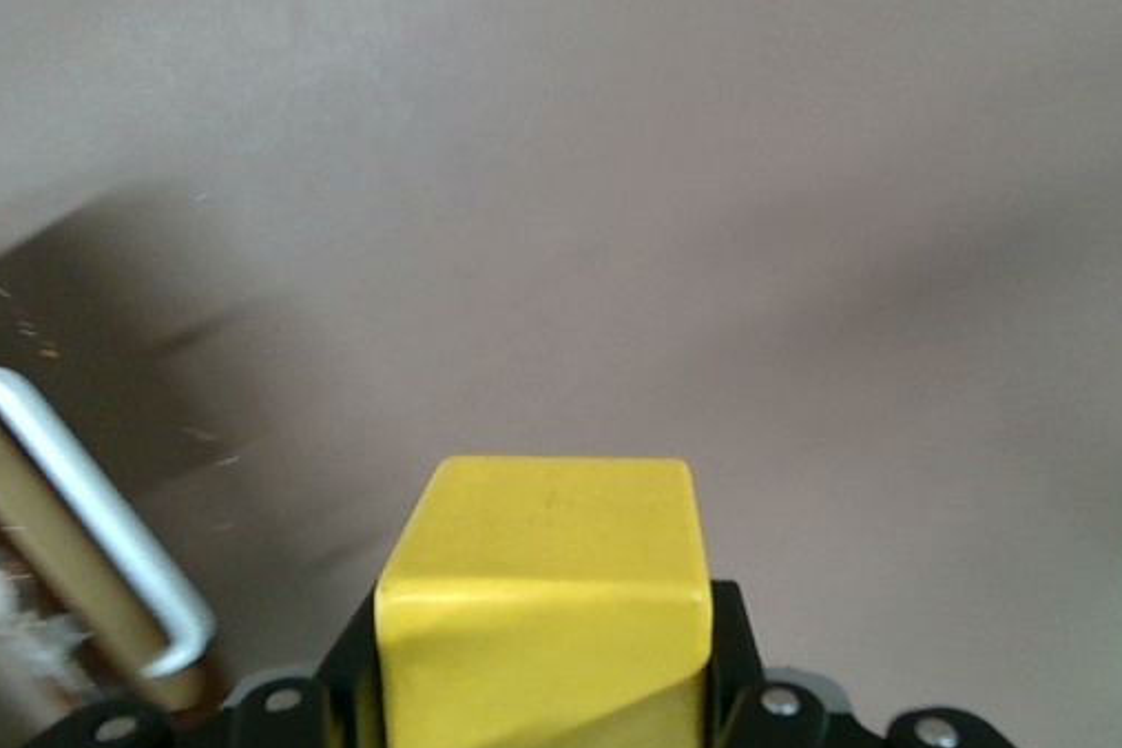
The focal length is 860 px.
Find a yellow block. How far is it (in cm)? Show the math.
Position in the image: (541, 589)
Endpoints: (381, 651), (709, 651)
Span in the image = 709 − 381 = 328 px
True span ≈ 5.0 cm
Depth = focal length × true span / span in the image = 860 × 5.0 / 328 = 13.1 cm
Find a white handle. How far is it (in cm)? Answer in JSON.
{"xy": [5, 390], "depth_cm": 36.7}
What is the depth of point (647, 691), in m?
0.130
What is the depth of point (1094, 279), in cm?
51.2
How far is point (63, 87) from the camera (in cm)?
47.5
